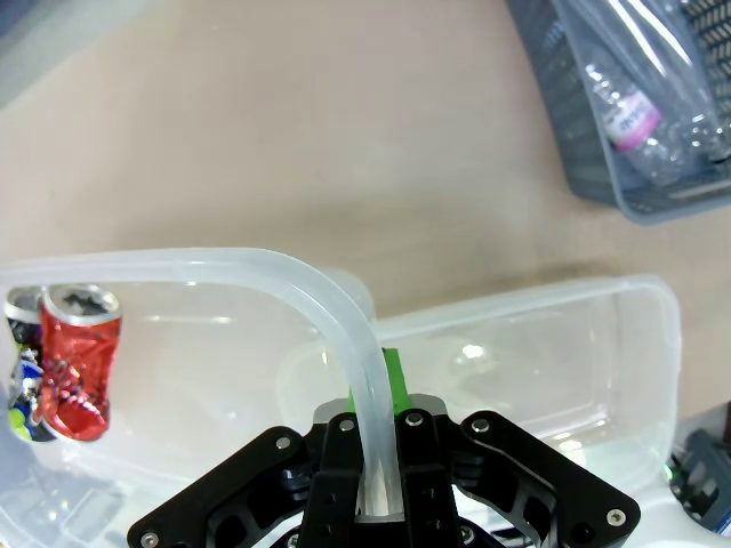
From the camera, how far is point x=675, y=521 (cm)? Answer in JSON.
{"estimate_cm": 31.9}
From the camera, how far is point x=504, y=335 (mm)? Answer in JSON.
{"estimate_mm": 374}
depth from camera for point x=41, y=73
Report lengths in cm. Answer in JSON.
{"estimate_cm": 38.1}
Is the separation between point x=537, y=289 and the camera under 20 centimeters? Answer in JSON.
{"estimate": false}
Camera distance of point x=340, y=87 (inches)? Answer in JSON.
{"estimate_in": 13.5}
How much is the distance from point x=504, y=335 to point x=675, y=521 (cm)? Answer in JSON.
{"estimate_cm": 32.4}
